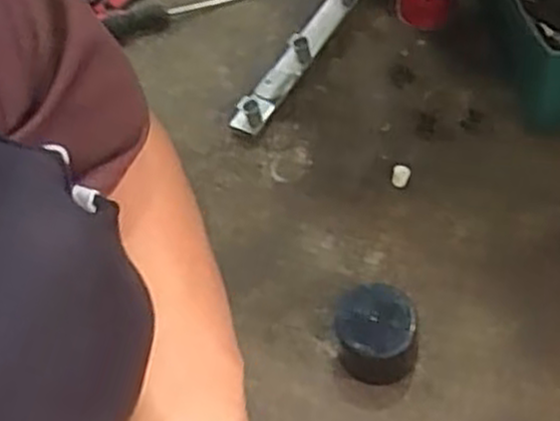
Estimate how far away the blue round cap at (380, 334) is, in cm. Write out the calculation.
Endpoints: (375, 283), (375, 385)
Real size: about 7.6 cm
Size in pixels = 385 - 283 = 102 px
Focal length: about 790 px
Depth = focal length * real size / size in pixels = 790 * 7.6 / 102 = 58.9 cm
